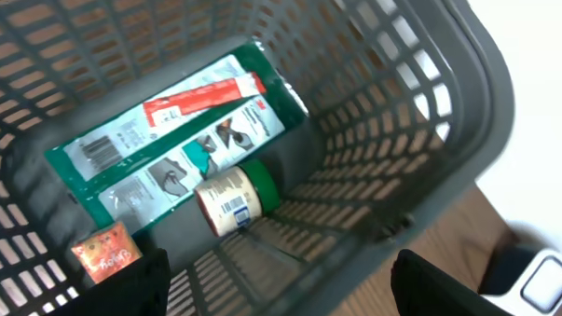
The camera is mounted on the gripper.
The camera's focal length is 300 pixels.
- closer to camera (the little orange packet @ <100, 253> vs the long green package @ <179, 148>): the little orange packet
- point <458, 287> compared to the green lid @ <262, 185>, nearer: point <458, 287>
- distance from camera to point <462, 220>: 55.0 centimeters
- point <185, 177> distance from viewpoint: 37.9 centimeters
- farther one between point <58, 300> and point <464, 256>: point <464, 256>
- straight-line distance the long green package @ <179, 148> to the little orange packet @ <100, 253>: 14.4 centimeters
